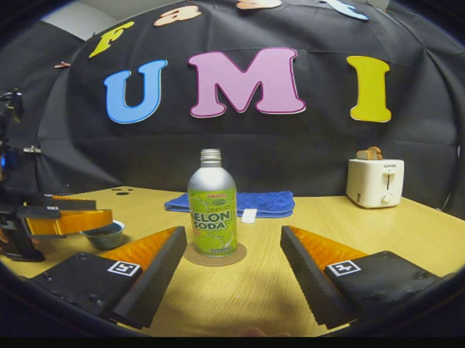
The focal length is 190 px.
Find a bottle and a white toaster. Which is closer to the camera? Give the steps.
Bottle: at (212, 208), depth ~ 23.5 cm
White toaster: at (375, 181), depth ~ 37.7 cm
Depths: 23.5 < 37.7
Answer: bottle
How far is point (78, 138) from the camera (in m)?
0.609
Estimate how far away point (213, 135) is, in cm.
61.5
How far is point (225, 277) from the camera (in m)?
0.200
